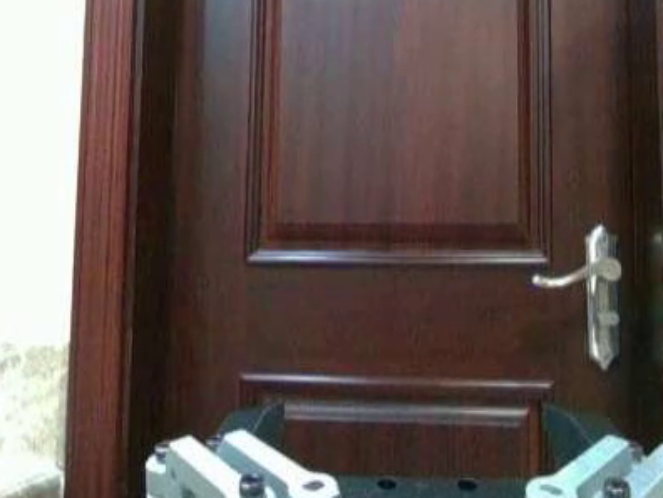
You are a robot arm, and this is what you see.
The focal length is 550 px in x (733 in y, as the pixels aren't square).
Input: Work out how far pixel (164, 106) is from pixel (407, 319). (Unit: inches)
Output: 16.7
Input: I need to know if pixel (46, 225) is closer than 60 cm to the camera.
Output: No
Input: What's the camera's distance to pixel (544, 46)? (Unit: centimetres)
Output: 76.3
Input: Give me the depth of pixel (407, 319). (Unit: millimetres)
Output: 777
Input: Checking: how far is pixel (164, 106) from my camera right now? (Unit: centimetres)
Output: 82.4
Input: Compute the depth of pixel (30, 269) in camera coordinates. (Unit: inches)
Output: 30.4
